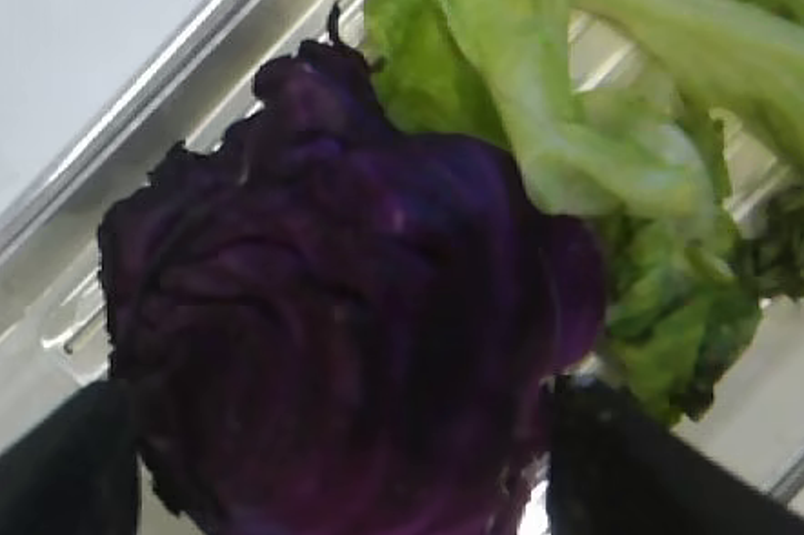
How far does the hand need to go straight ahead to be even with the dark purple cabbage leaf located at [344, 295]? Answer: 46 mm ahead.
